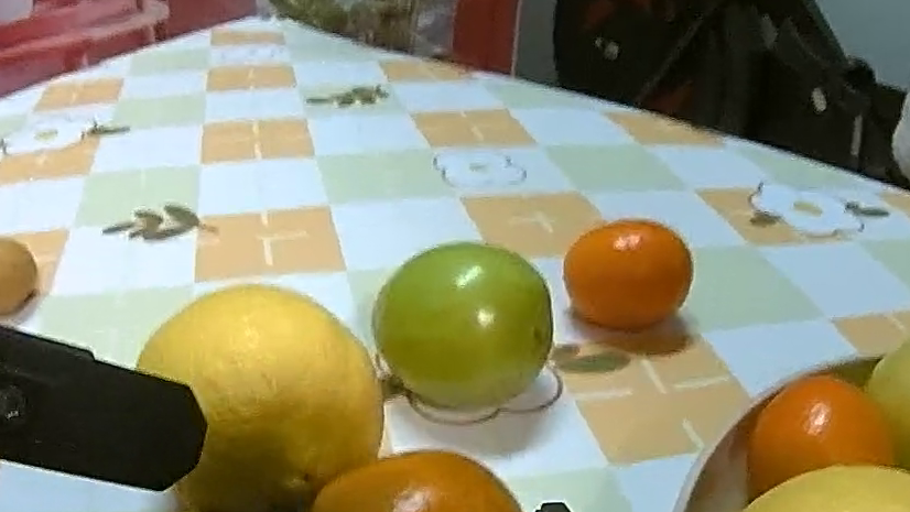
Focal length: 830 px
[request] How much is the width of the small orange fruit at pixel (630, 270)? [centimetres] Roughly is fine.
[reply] 4
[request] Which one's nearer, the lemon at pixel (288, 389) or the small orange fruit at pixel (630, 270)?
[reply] lemon
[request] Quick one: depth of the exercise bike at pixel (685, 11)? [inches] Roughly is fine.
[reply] 44
